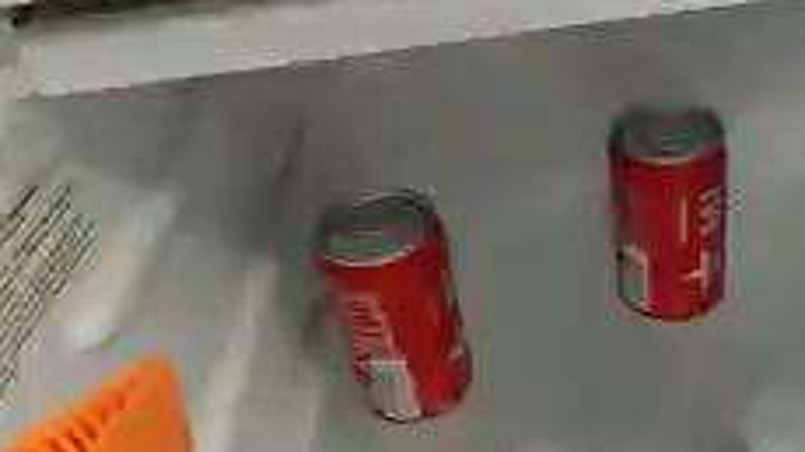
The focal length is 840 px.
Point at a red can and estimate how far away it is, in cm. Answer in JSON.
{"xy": [390, 278], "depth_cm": 35.0}
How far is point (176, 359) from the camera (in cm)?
28.9
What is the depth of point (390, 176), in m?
0.546
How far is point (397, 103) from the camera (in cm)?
52.8
